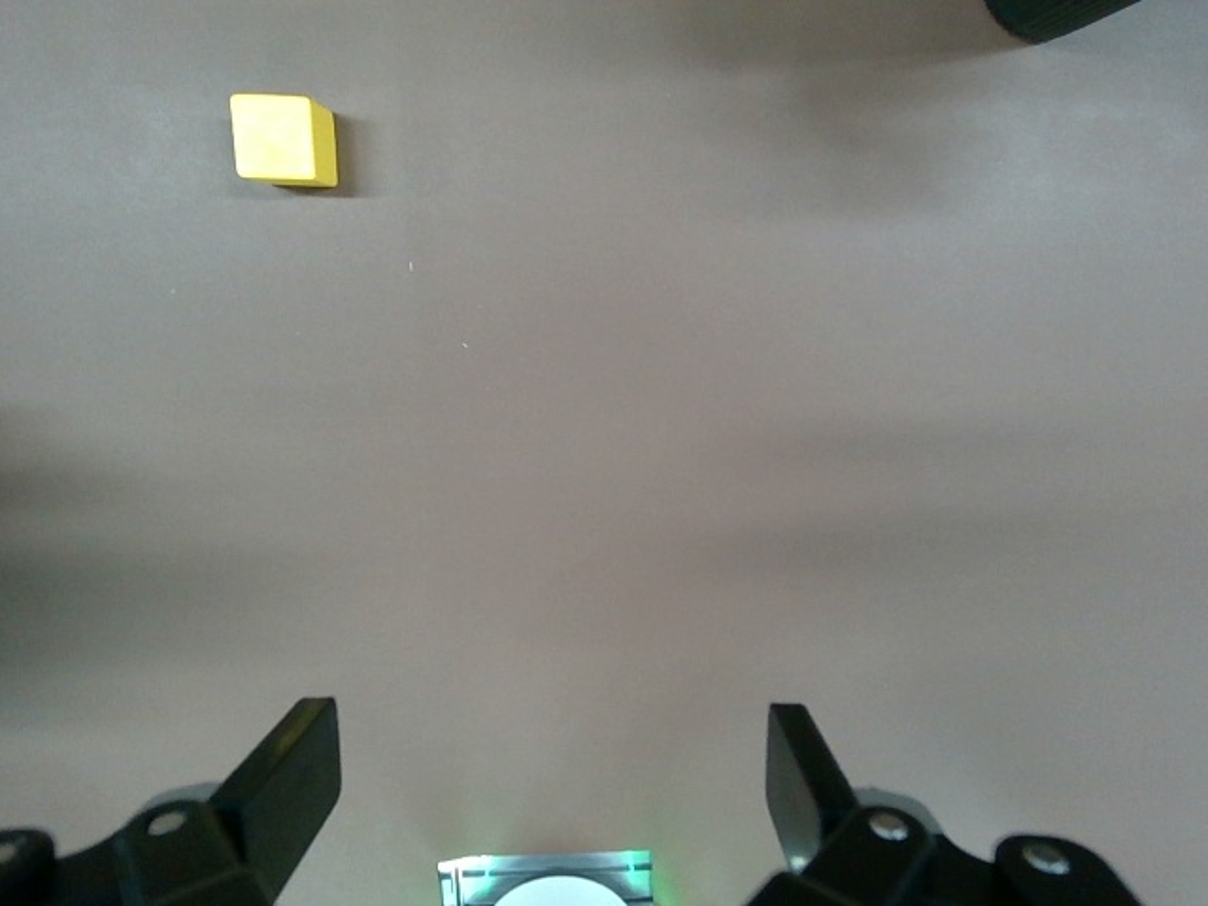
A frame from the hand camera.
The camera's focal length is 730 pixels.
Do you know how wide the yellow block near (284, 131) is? 6.1 cm.
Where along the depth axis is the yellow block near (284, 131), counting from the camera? 45.5 cm.
